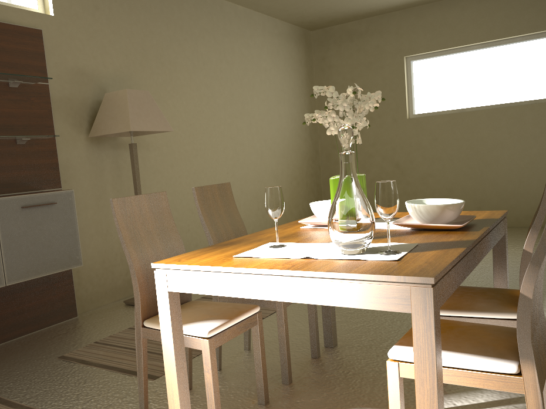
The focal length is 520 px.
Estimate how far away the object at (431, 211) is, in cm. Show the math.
Opposite edges: (406, 207), (463, 207)
Physical size ≈ 23.8 cm
Apparent size = 463 − 406 = 57 px
Depth = focal length × physical size / apparent size = 520 × 23.8 / 57 = 217.1 cm
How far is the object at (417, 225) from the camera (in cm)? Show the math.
Opposite edges: (393, 221), (468, 222)
Physical size ≈ 31.5 cm
Apparent size = √((468 − 393)² + (222 − 221)²) = 75 px
Depth = focal length × physical size / apparent size = 520 × 31.5 / 75 = 218.4 cm
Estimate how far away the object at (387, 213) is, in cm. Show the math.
Opposite edges: (387, 180), (388, 255)
Physical size ≈ 24.1 cm
Apparent size = √((388 − 387)² + (255 − 180)²) = 75 px
Depth = focal length × physical size / apparent size = 520 × 24.1 / 75 = 167.1 cm
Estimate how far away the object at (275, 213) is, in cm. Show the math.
Opposite edges: (274, 186), (274, 248)
Physical size ≈ 23.7 cm
Apparent size = 248 − 186 = 62 px
Depth = focal length × physical size / apparent size = 520 × 23.7 / 62 = 198.8 cm
